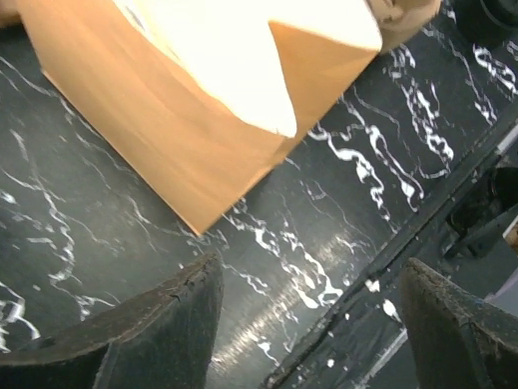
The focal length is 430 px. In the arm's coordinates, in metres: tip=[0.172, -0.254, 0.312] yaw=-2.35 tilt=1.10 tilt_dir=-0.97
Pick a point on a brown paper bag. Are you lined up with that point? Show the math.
Brown paper bag: pixel (202, 118)
Where the gripper would land, going straight down: (205, 283)
Offset right in the picture ≈ -0.034 m
Offset up in the picture ≈ 0.070 m
Picture right, in the arm's axes = (cos(yaw), sin(yaw)) = (cos(-2.35), sin(-2.35)) = (-0.703, -0.711)
Picture up, in the arm's axes = (-sin(yaw), cos(yaw)) = (0.711, -0.703)
Move = offset right × picture right + offset up × picture up = -0.034 × (-0.703, -0.711) + 0.070 × (0.711, -0.703) = (0.074, -0.025) m
New position = tip + move = (0.172, -0.254) + (0.074, -0.025) = (0.246, -0.279) m
Distance to move = √(0.074² + (-0.025)²) = 0.078 m
Lined up (within 0.02 m)? 0.078 ≥ 0.02, so no
